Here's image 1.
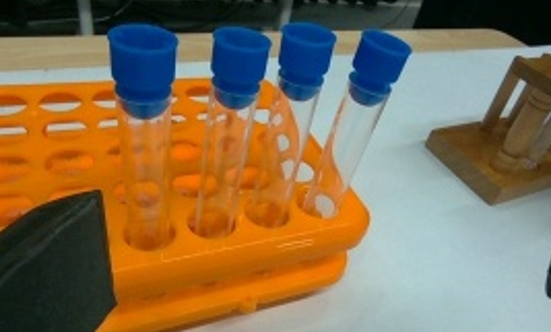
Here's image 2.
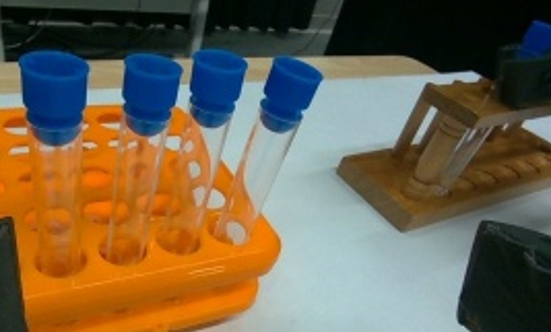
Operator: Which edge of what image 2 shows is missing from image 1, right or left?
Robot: right
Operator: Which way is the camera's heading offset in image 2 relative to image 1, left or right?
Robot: right
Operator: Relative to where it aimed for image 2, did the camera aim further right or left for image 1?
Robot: left
